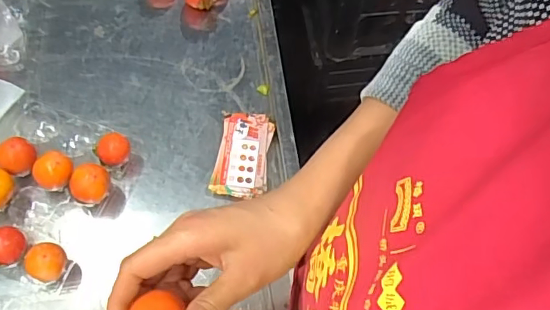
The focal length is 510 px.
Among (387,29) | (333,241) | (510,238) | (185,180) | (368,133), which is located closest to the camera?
(510,238)

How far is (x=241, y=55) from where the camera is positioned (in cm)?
67.8

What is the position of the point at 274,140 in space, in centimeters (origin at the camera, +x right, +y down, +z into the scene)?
(-0.1, -1.8, 60.8)

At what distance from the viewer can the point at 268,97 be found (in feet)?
2.12

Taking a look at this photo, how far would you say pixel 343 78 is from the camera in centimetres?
88.4

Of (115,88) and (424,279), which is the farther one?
(115,88)

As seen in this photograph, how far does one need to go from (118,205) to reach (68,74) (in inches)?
7.74

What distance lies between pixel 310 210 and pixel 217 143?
291 mm

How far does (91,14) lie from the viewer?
686mm

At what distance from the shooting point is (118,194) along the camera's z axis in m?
0.57

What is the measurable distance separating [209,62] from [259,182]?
19.1 centimetres

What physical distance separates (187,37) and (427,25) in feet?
1.28

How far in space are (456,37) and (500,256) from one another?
0.23 meters

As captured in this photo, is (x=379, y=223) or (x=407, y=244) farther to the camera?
(x=379, y=223)

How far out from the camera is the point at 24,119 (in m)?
0.59

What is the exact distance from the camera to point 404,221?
0.24 metres

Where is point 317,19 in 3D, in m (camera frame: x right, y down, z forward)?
(0.073, -0.237, 0.893)

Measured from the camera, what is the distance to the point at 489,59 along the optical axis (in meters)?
0.23

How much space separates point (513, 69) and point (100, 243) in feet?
1.60

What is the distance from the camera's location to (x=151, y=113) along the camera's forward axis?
0.62 m

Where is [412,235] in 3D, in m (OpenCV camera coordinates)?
(0.063, 0.037, 0.237)

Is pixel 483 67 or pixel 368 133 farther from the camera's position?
pixel 368 133

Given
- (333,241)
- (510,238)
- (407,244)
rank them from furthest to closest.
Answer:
(333,241), (407,244), (510,238)
